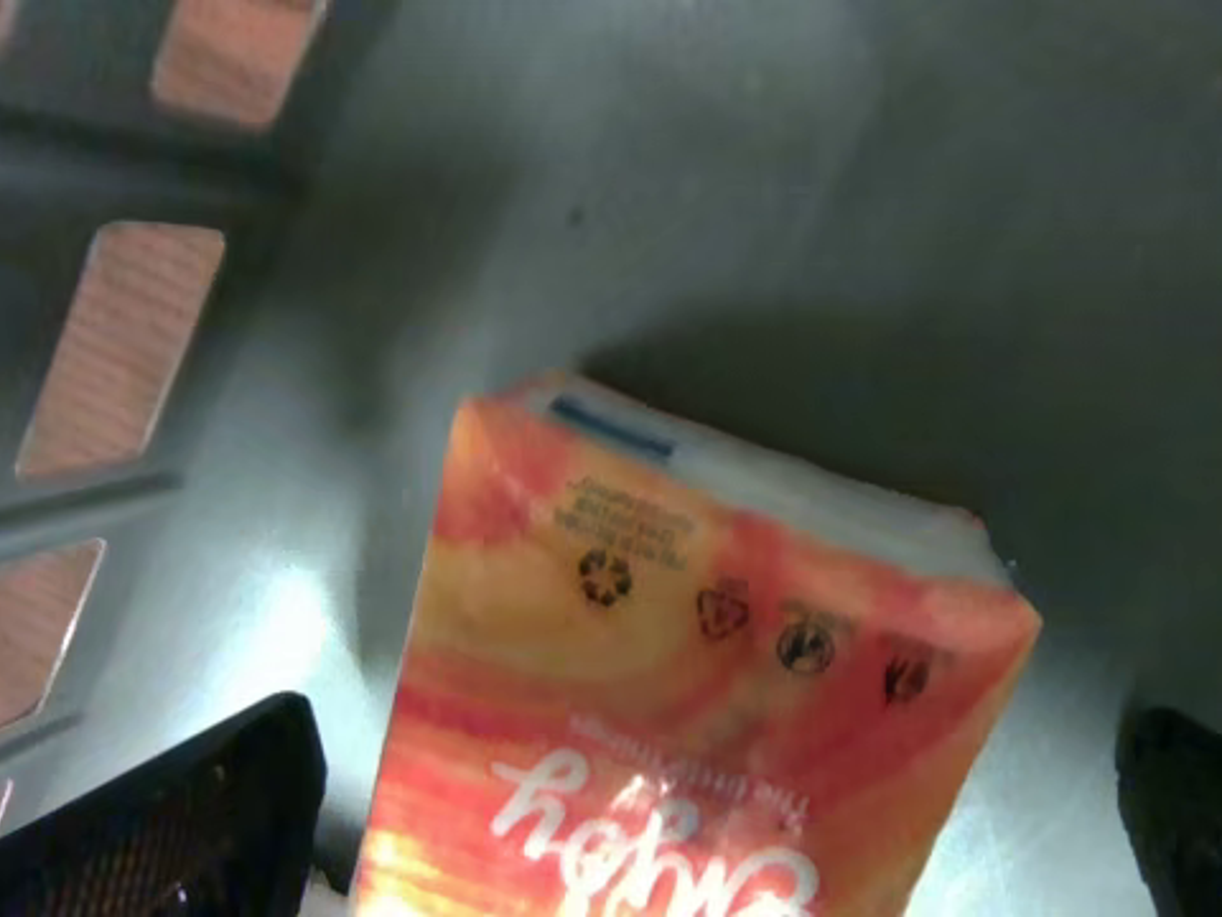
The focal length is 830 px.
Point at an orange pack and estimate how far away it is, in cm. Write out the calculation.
Position in the image: (724, 632)
Endpoints: (411, 634), (974, 753)
Size in the image = √((974 - 411)² + (753 - 634)²) = 575 px
Physical size ≈ 4.8 cm
Depth = focal length × physical size / size in the image = 830 × 4.8 / 575 = 6.9 cm
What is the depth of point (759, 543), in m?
0.066
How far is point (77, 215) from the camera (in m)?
0.066
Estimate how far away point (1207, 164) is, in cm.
7.8
